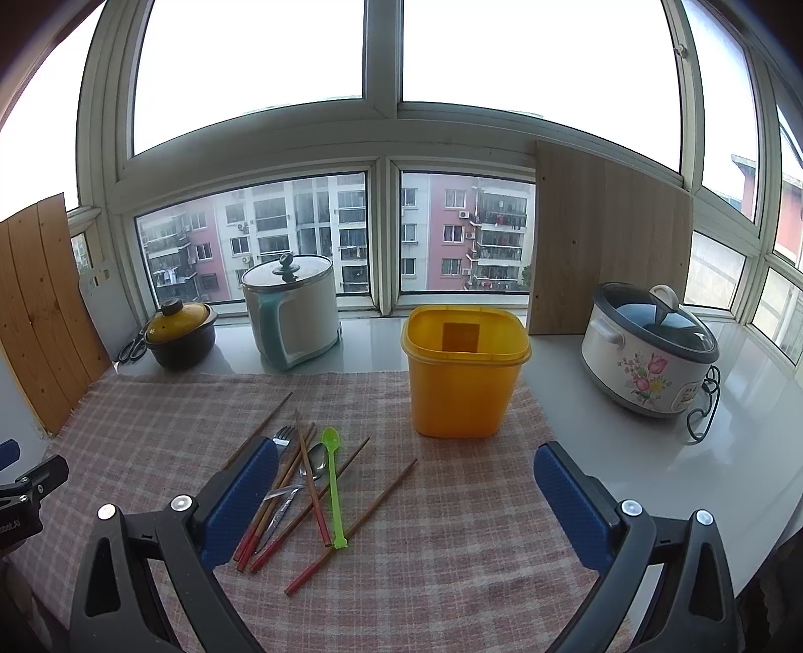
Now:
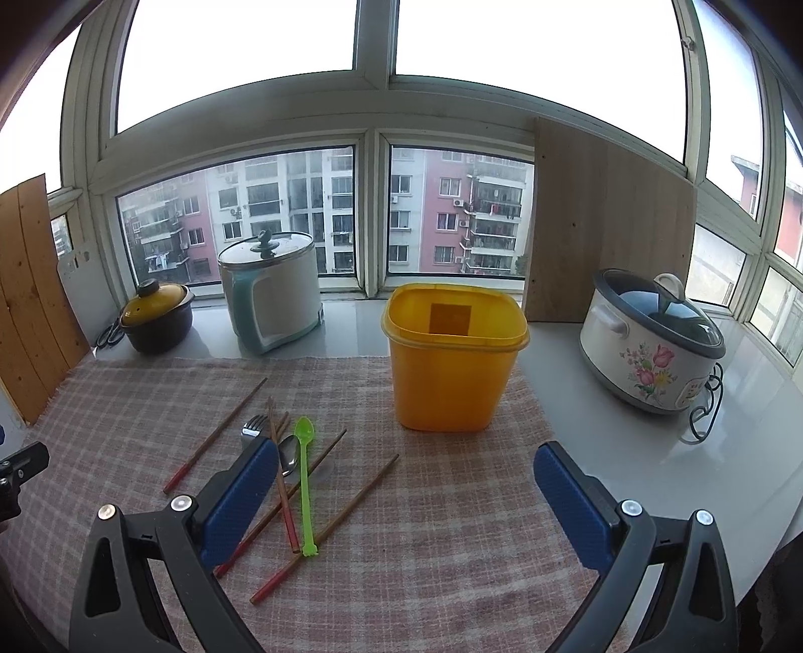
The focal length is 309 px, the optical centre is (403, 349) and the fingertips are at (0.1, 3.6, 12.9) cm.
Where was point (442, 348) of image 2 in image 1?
[454, 364]
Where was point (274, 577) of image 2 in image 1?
[306, 570]
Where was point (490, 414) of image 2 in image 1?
[497, 421]
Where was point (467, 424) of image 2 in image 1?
[477, 431]
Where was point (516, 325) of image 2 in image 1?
[519, 341]
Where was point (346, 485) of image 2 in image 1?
[370, 487]
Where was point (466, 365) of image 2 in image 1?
[475, 379]
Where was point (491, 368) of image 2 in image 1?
[498, 380]
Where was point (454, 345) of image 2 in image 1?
[465, 361]
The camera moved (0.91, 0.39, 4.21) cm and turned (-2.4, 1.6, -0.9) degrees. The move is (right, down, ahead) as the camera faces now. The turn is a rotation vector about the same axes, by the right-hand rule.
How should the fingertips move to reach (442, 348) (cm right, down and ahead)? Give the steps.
Match in image 1: (454, 364)
Lens distortion: small
Corrected for the turn = (454, 364) rotated by (2.4, -1.6, 0.9) degrees = (445, 352)
Disparity in y = 352 − 348 = 4 px, too small to triangulate
Depth by eye ≈ 26.8 cm
Right of the camera = (x − centre x) × depth / focal length = (442 − 403) × 26.8 / 309 = 3.4 cm
Down from the camera = (y − centre y) × depth / focal length = (348 − 349) × 26.8 / 309 = -0.1 cm
From the fingertips = (right, down, depth) − fingertips = (3.4, -0.1, 26.8) − (0.1, 3.6, 12.9) = (3.3, -3.7, 13.9) cm
Would closing now pinch that exact spot? no
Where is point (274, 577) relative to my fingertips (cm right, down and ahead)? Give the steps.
Match in image 1: (306, 570)
Lens distortion: too large to triangulate
Depth by eye ≈ 20.1 cm
Right of the camera ≈ -11.5 cm
Down from the camera ≈ 20.3 cm
From the fingertips = (right, down, depth) − fingertips = (-11.5, 20.3, 20.1) − (0.1, 3.6, 12.9) = (-11.6, 16.7, 7.2) cm
Would closing now pinch that exact spot? no
